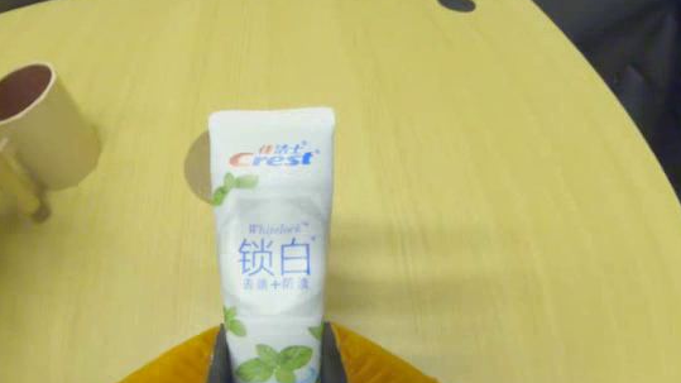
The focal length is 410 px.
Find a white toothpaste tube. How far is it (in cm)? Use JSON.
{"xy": [265, 144], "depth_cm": 11.2}
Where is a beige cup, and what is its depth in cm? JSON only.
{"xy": [47, 140], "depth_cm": 28.7}
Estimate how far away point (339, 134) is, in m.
0.346
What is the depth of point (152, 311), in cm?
24.8
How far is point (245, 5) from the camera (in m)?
0.505
